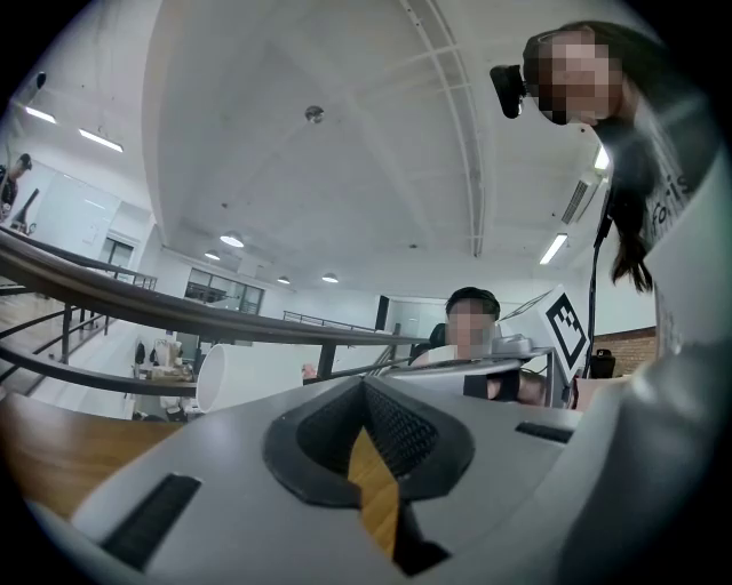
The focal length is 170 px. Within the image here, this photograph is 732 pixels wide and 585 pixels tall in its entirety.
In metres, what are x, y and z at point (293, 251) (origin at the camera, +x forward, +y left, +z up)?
(5.187, 2.283, 1.299)

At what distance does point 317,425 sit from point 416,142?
2.902 meters

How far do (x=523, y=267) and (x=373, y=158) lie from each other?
4608 mm

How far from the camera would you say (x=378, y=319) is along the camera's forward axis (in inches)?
235.91

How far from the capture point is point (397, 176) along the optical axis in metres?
2.504

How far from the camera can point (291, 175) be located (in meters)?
2.561

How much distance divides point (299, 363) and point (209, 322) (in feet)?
0.778

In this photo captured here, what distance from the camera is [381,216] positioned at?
11.377 ft

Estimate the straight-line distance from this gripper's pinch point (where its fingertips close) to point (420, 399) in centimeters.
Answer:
4.4

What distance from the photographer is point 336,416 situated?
78 mm

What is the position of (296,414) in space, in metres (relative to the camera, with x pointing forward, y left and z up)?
(0.060, 0.028, -0.051)

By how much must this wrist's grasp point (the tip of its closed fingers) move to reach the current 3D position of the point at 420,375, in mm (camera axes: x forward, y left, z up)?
(2, -31, -5)

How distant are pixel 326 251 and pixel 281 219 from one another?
1.651 meters

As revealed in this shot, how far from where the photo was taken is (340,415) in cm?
8.1

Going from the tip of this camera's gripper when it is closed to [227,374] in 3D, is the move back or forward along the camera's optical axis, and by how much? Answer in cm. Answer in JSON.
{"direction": "forward", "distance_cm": 12.6}

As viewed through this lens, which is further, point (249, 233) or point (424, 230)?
point (249, 233)

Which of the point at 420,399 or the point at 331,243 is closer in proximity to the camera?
the point at 420,399

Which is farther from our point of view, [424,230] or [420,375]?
[424,230]

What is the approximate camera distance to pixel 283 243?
15.573ft

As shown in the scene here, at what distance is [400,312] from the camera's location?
5894 mm

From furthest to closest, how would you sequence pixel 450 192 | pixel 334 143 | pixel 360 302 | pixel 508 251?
pixel 360 302 > pixel 508 251 > pixel 450 192 > pixel 334 143

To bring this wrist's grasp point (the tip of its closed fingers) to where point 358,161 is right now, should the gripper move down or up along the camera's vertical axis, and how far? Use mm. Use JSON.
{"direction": "up", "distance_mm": 2085}

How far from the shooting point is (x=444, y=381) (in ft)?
0.346

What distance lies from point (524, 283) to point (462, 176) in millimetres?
3570

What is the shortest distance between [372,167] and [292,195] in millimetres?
1695

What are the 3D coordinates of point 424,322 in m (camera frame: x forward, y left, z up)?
(5.630, -2.024, -1.027)

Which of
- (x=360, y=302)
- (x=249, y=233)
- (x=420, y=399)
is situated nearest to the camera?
(x=420, y=399)
